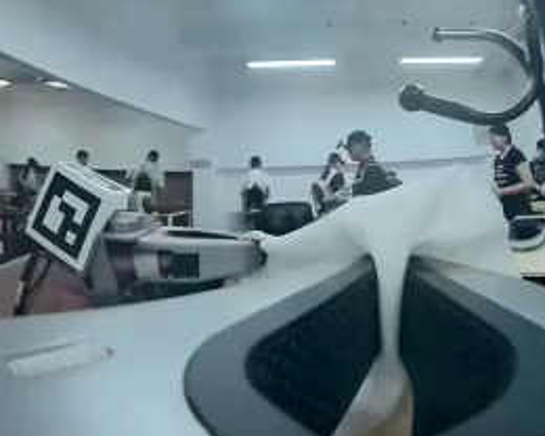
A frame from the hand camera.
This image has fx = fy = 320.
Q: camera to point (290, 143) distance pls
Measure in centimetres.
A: 528 cm.
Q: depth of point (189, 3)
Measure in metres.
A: 3.49 m.
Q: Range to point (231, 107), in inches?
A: 213 in.
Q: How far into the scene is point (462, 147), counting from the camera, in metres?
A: 4.60 m.
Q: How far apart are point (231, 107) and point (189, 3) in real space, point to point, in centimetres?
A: 208 cm.
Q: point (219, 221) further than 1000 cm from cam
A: No.
